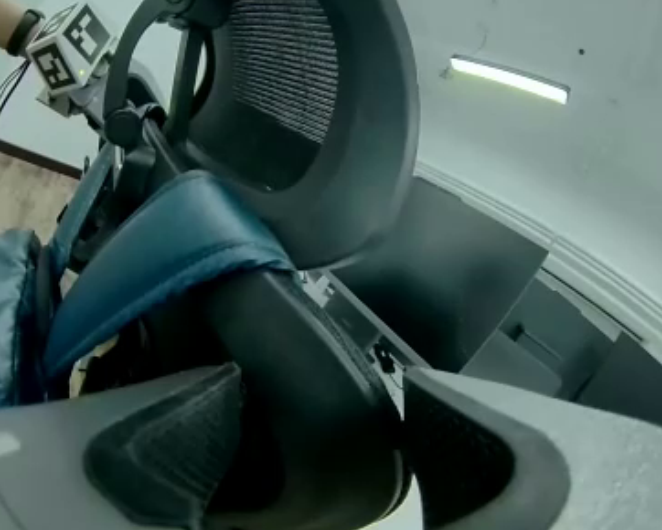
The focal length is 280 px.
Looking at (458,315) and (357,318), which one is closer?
(458,315)

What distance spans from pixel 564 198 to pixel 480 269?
9.157 feet

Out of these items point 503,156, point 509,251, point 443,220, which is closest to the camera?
point 509,251

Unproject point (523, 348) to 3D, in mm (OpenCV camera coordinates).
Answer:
(491, 222, 625)

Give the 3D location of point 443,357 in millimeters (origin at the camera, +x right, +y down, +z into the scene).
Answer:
(201, 168, 474)

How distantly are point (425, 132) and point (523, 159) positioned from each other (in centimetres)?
120.3

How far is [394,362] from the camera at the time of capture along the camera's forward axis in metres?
0.67

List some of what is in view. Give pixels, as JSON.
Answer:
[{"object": "blue cloth", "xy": [147, 243]}]

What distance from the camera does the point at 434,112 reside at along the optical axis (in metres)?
2.99

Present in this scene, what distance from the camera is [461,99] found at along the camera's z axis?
2.71m

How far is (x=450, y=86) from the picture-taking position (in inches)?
105.76

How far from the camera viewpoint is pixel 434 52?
2.52 m

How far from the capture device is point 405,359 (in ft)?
2.12

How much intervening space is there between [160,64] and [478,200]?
128.07 inches

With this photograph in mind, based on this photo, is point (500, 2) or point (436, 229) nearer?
point (436, 229)

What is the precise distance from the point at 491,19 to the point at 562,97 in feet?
3.35

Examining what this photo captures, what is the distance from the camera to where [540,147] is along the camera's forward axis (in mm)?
2377

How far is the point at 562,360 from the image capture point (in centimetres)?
60.7
